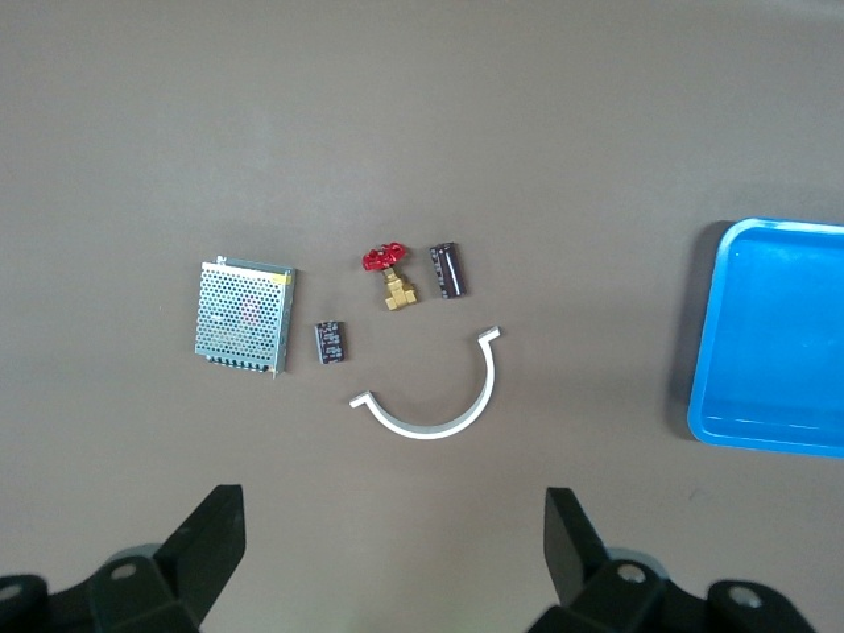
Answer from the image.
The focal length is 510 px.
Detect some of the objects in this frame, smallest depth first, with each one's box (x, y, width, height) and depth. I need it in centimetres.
1. black cylindrical capacitor: [430, 243, 37, 56]; 58.3 cm
2. metal power supply: [195, 256, 100, 120]; 59.1 cm
3. black cylindrical capacitor: [315, 322, 31, 42]; 60.0 cm
4. blue plastic tray: [688, 219, 156, 239]; 60.9 cm
5. white curved handle: [349, 327, 152, 112]; 62.1 cm

